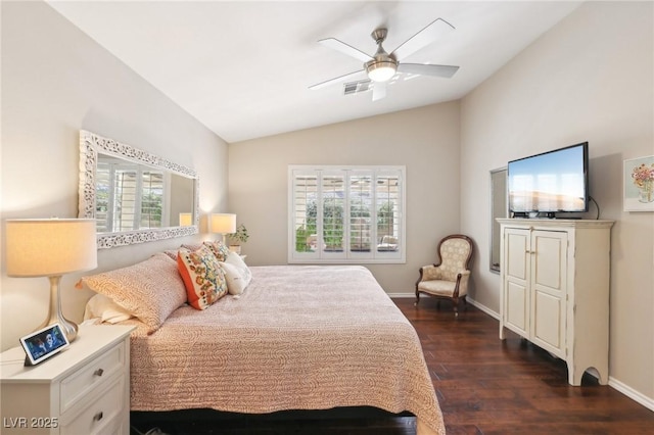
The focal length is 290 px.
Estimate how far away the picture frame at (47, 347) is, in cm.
125.1
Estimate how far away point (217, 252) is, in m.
2.933
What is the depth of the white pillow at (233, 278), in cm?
246.1
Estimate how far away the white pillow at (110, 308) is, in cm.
178.7
